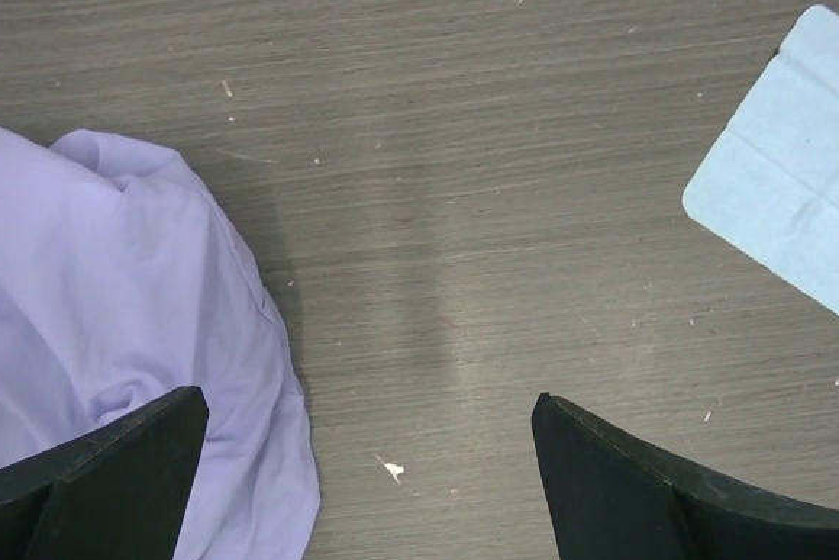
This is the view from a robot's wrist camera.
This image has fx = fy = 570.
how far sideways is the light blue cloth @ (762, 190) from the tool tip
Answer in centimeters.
Roughly 22.8 centimetres to the right for the light blue cloth @ (762, 190).
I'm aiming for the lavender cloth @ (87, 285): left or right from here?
That's left.
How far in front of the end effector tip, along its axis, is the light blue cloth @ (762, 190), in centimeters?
Roughly 19.4 centimetres.
